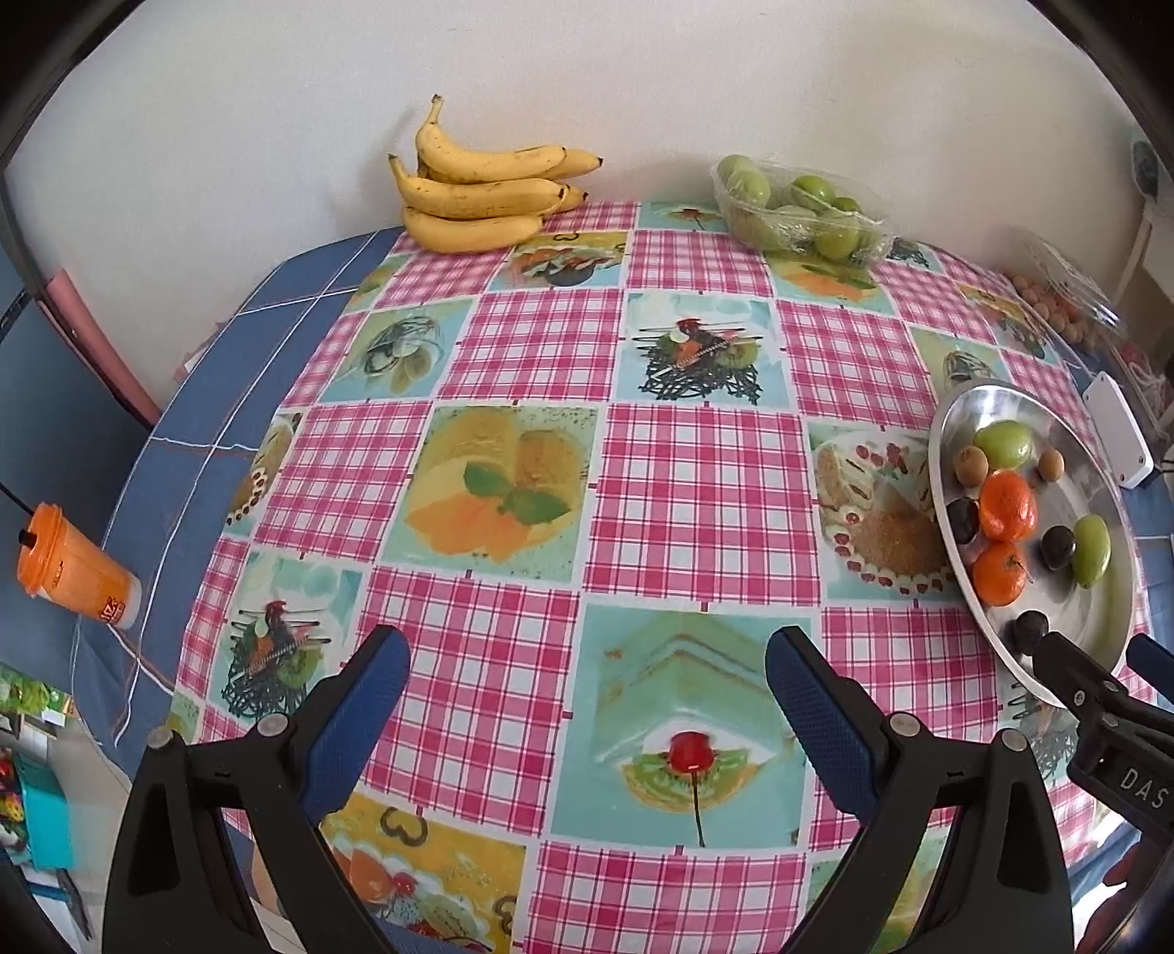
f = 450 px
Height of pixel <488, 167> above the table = 3 in
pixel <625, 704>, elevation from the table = 0 in
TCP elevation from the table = 3 in
